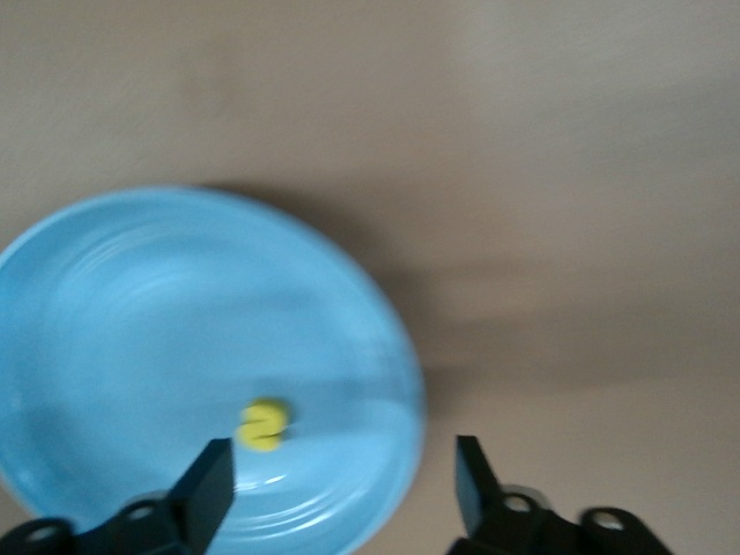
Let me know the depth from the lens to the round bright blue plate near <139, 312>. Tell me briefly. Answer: Somewhere near 20.0 cm.
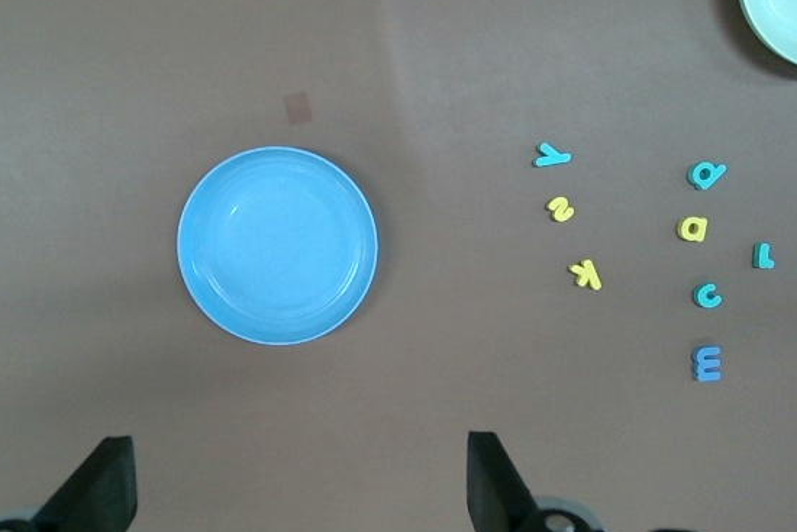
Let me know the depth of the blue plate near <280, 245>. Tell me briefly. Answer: Somewhere near 57.4 cm.
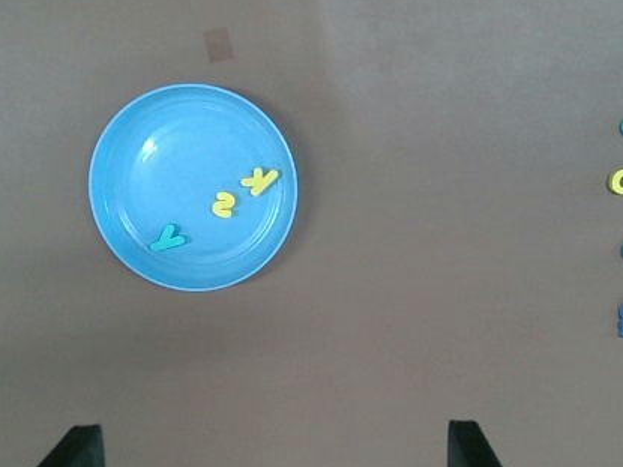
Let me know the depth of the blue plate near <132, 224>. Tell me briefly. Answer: Somewhere near 57.3 cm.
